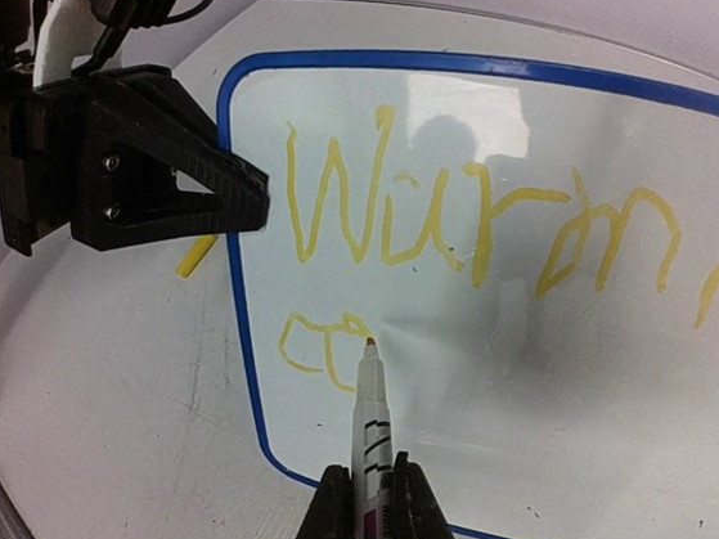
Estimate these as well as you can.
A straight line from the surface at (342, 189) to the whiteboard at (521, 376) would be 9.0 cm long.
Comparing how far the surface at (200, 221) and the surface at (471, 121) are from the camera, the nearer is the surface at (471, 121).
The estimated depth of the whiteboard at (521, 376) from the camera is 14.6 cm.
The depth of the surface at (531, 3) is 45.2 cm.
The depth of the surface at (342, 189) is 14.6 cm.
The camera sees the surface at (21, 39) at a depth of 15.3 cm.
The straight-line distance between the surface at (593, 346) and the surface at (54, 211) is 20.7 cm.
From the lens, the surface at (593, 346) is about 13.1 cm away.
